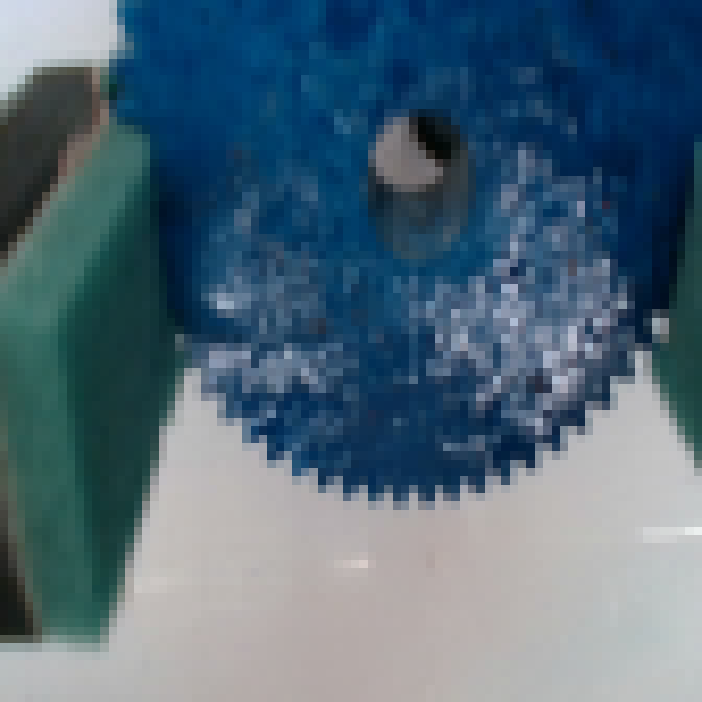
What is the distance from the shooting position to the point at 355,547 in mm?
354

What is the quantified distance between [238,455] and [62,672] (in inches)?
9.45

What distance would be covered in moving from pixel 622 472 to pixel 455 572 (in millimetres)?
115

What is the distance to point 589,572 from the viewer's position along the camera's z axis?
0.360m

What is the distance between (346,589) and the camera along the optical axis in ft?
1.191

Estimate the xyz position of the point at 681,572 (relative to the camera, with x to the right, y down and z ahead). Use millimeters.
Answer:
(210, 140, 360)

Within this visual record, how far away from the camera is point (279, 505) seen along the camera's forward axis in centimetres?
34.6

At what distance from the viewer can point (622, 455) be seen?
1.113 feet

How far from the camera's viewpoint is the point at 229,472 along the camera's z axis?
1.110 feet

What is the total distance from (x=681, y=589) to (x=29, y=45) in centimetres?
52.9

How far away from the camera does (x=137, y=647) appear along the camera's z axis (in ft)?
1.254

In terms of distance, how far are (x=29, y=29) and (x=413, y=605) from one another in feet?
1.375

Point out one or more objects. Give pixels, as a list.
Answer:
- blue gear (388, 288)

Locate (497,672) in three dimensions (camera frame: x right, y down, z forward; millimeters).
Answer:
(96, 215, 386)

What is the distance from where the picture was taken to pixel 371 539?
353 millimetres
